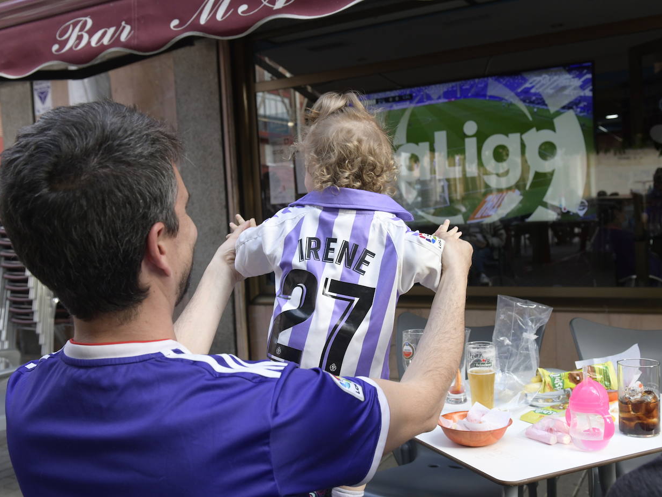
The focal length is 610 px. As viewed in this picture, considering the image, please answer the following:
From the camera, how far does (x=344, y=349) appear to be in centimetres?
186

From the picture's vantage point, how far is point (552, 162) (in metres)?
4.88

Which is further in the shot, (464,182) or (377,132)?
(464,182)

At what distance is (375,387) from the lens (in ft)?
3.35

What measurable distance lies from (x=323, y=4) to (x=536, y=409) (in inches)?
92.2

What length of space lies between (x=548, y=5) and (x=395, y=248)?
365 centimetres

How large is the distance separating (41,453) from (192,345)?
1.51 ft

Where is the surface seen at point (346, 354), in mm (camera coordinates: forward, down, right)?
(1861, 325, 49)

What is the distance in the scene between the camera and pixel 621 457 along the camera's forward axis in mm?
1749

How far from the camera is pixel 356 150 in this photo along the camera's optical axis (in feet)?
6.66

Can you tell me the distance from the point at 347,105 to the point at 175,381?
1484 mm

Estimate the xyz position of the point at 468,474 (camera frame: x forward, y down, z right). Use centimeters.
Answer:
(243, 91, 55)

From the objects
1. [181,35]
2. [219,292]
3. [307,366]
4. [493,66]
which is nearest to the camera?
[219,292]

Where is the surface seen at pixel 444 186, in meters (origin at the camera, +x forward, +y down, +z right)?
(5.24, -0.54, 0.99)

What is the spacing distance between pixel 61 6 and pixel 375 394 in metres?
4.17

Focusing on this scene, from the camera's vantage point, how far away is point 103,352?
3.11 ft

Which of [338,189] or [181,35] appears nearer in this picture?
[338,189]

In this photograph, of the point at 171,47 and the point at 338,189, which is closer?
the point at 338,189

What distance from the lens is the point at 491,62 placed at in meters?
4.84

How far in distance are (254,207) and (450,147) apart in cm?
183

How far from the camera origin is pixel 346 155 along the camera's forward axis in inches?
79.7

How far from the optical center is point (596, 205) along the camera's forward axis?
4769 millimetres

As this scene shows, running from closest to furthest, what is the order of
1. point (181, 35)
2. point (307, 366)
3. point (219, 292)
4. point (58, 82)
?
point (219, 292)
point (307, 366)
point (181, 35)
point (58, 82)
